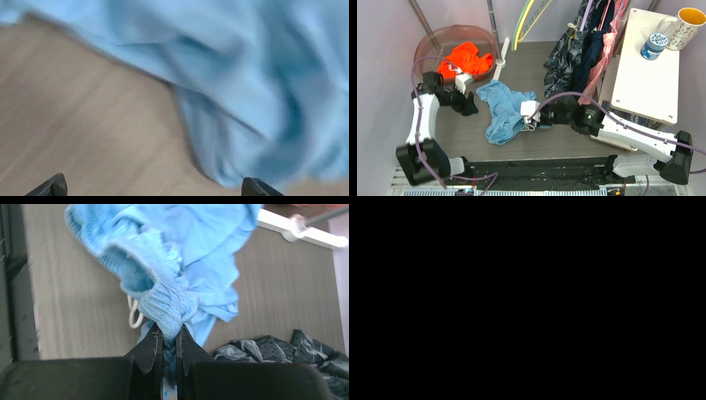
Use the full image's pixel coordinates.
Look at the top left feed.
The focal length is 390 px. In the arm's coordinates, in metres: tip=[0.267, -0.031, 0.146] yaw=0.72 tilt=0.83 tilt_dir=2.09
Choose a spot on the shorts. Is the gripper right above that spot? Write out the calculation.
Shorts: pixel (244, 29)
Going straight down, the gripper lands at: (119, 150)
Offset right in the picture ≈ 0.073 m
Offset up in the picture ≈ 0.081 m
Picture right, in the arm's axes = (cos(yaw), sin(yaw)) = (cos(0.72), sin(0.72)) = (0.752, 0.659)
Picture up, in the arm's axes = (-sin(yaw), cos(yaw)) = (-0.659, 0.752)
Move = offset right · picture right + offset up · picture up = 0.073 · (0.752, 0.659) + 0.081 · (-0.659, 0.752) = (0.002, 0.109) m
Target = tip + move = (0.267, -0.031) + (0.002, 0.109) = (0.269, 0.078) m
Length of the move = √(0.002² + 0.109²) = 0.109 m
Lined up (within 0.02 m)? 0.109 ≥ 0.02, so no
